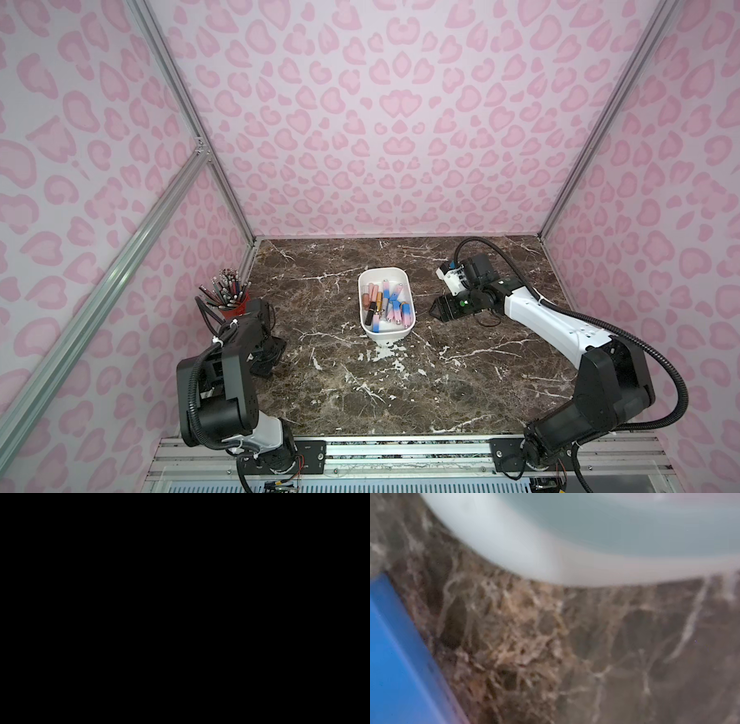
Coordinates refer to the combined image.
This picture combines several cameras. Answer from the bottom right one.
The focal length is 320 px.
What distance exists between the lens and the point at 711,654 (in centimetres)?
9.9

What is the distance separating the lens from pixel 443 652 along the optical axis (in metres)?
0.078

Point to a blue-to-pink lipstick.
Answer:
(402,720)

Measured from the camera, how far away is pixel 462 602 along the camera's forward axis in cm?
7.5

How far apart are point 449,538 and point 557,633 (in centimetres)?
3.5

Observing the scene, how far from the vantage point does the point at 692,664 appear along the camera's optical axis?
0.324 ft

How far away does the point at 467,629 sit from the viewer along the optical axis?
78 millimetres

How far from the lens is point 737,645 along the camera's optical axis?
0.100 meters

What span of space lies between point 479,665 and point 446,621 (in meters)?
0.015

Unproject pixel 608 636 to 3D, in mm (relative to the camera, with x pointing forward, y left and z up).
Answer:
(89, -12, -7)

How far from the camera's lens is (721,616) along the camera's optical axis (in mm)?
97

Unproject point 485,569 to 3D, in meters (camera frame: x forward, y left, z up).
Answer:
(0.075, 0.017, 0.009)

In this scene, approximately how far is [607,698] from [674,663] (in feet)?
0.062

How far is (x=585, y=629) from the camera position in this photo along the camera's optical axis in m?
0.087

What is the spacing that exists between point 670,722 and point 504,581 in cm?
6.2
